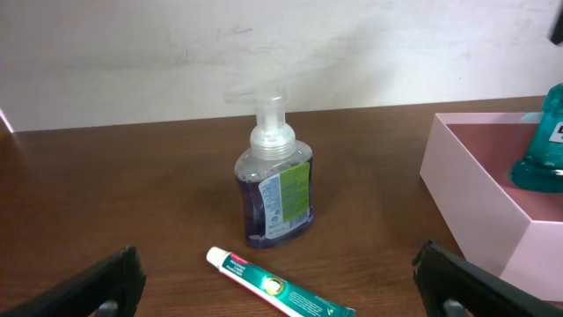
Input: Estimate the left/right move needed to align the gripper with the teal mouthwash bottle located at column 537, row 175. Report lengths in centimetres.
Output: right: 29.2
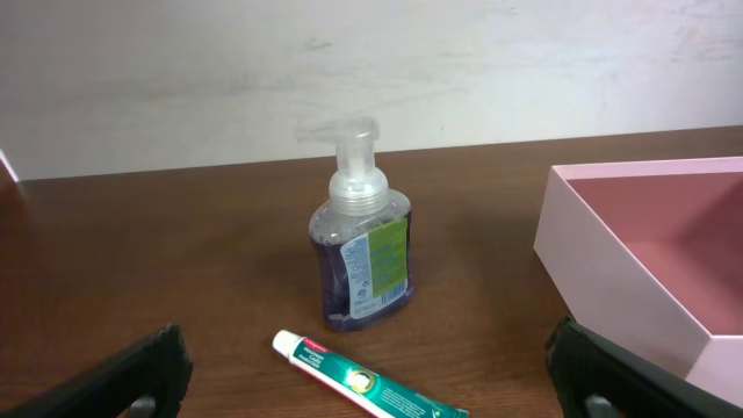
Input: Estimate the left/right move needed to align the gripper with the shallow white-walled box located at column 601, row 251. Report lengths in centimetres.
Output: right: 16.1
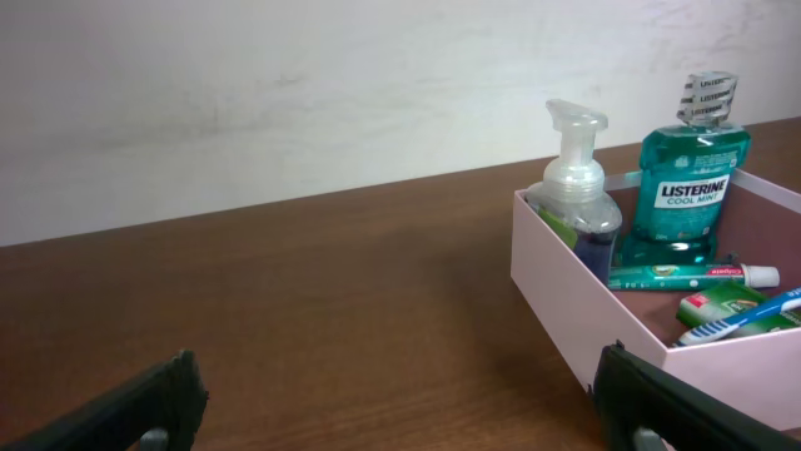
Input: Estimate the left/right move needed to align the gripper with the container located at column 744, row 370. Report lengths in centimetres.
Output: right: 17.2
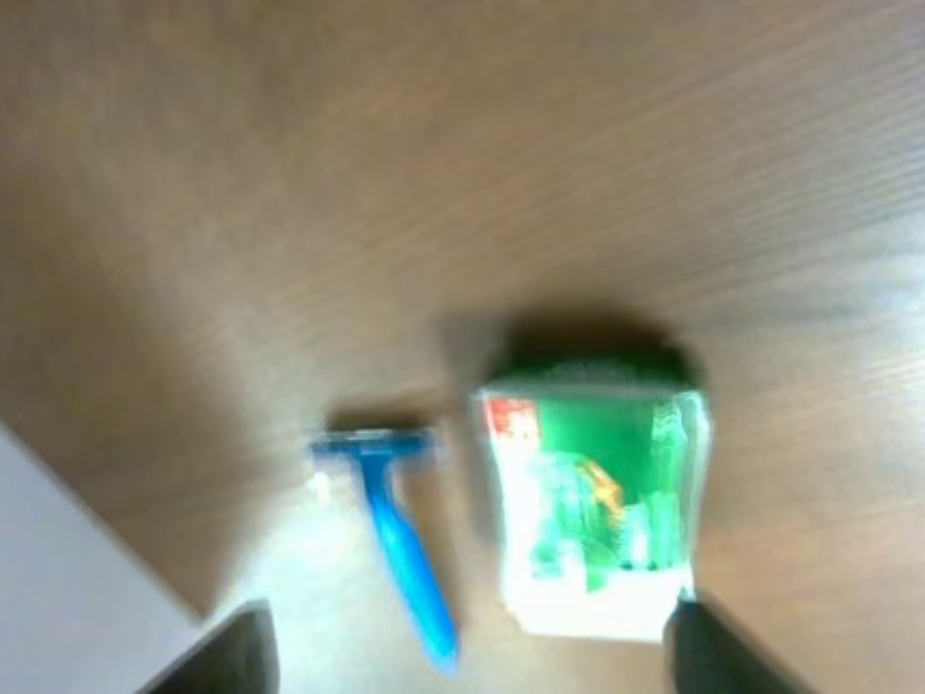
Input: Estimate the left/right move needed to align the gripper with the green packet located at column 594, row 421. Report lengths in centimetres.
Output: right: 3.7
